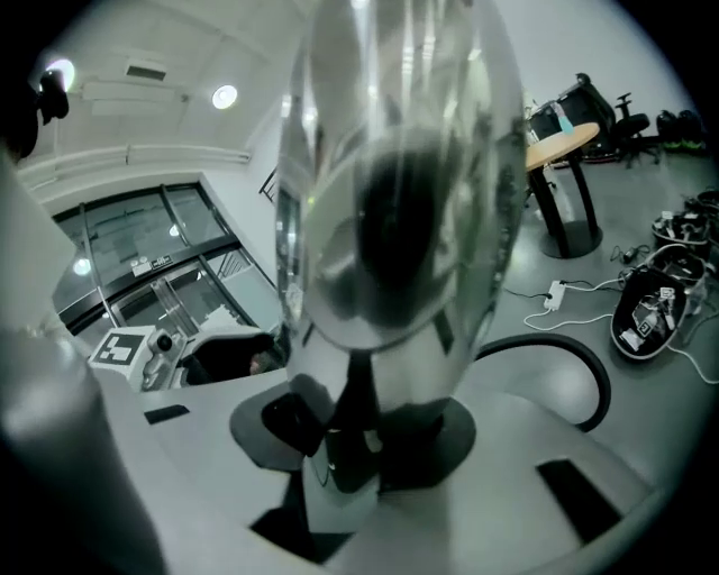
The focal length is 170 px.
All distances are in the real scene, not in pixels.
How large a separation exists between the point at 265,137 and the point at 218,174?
1568 mm

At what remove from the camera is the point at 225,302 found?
250.3 cm

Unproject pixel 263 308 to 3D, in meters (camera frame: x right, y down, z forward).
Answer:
(-1.786, 0.538, 3.086)

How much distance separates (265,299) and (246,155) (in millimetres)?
4117

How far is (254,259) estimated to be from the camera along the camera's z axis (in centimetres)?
334.4

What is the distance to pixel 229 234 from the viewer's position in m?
3.103

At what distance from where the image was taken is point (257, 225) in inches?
138.29

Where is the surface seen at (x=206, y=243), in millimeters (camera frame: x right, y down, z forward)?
(-2800, -714, 2573)

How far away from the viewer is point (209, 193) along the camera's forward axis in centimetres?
294.7

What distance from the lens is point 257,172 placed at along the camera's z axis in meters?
3.877

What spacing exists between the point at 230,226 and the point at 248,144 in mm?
2691

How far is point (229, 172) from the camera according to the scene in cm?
344.3

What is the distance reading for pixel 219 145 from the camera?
289.1 centimetres

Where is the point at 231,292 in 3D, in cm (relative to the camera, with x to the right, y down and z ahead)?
(-221.6, 21.2, 269.1)

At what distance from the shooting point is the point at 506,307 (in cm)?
97.6
